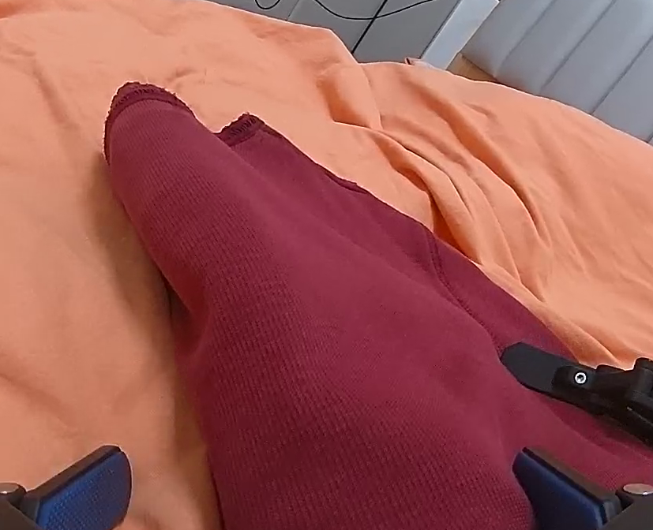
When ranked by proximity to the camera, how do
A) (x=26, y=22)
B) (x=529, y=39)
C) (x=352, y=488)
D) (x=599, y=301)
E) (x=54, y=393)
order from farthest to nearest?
(x=529, y=39)
(x=599, y=301)
(x=26, y=22)
(x=54, y=393)
(x=352, y=488)

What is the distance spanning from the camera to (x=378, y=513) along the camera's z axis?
0.368 feet

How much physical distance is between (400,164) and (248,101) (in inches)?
4.96

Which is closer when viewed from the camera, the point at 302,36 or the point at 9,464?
the point at 9,464

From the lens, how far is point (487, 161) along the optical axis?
1.863ft

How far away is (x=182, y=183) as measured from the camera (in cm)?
17.6

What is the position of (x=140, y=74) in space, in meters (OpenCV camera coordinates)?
(-0.121, -0.127, 0.361)

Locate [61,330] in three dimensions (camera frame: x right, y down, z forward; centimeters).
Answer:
(-8.0, 1.8, 16.5)

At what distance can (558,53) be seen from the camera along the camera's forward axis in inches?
52.35

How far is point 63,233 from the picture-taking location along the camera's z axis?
20.2 centimetres

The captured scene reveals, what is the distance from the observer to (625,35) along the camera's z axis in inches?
47.46

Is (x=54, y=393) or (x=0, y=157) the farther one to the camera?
(x=0, y=157)

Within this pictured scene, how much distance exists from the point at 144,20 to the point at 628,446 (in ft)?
1.599

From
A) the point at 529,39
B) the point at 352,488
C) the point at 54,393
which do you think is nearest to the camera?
the point at 352,488

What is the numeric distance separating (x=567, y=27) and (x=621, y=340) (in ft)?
3.816

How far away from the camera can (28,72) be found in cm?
28.2

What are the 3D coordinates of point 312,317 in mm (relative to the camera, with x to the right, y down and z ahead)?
(-3, 13, 143)

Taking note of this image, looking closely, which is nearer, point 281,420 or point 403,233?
point 281,420

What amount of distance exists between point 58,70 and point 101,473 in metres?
0.269

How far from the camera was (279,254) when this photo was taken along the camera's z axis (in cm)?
15.7

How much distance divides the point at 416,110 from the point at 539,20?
100.1cm

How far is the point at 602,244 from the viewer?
0.559 m

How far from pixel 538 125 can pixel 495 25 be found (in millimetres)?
1023
